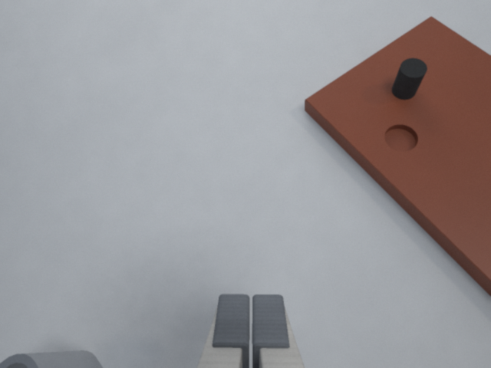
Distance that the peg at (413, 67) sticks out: 2.0 centimeters
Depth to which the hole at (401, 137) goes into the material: 0.5 centimeters
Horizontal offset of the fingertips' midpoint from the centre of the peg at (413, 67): 16.3 centimeters
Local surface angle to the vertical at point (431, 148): 90°
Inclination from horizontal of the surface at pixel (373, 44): 0°
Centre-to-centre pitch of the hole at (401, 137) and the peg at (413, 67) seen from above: 3.5 centimeters
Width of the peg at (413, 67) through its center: 1.5 centimeters
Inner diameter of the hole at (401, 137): 1.9 centimeters
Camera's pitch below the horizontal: 64°
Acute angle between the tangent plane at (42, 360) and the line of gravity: 0°
